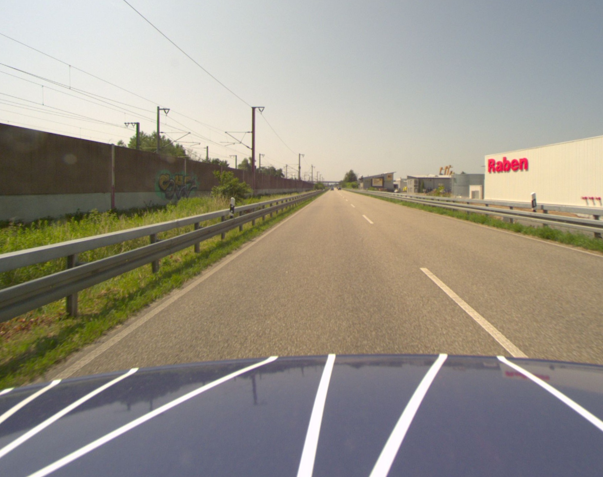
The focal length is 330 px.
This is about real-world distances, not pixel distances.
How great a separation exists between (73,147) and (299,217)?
34.5 feet

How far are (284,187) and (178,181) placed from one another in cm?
4579

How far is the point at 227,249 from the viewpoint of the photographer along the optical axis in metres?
9.14

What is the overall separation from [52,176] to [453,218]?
1665cm

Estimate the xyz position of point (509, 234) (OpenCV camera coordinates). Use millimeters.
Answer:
(6922, -121, 10360)

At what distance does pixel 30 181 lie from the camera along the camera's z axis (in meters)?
11.8

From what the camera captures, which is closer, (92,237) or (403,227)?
(92,237)

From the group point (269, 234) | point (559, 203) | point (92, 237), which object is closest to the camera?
point (92, 237)

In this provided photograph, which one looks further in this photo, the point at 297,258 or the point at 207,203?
the point at 207,203

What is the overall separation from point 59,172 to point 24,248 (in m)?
7.09

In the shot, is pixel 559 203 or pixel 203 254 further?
pixel 559 203

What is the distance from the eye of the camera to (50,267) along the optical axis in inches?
170

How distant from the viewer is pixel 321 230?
502 inches

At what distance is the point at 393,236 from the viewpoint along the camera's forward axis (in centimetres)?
1061

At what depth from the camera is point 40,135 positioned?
12.0 m

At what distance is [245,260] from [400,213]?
14246 mm

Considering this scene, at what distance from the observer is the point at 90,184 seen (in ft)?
47.7

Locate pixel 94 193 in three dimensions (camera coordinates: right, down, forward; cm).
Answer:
(-869, -199, 1483)

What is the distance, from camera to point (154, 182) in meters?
19.3

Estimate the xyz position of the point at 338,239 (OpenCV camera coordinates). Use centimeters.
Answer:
(124, 1, 1053)

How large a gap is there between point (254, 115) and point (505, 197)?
39.1 m

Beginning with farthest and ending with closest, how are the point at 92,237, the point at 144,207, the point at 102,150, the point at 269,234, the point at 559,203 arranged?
the point at 559,203 → the point at 144,207 → the point at 102,150 → the point at 269,234 → the point at 92,237

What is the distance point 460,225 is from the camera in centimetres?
1331
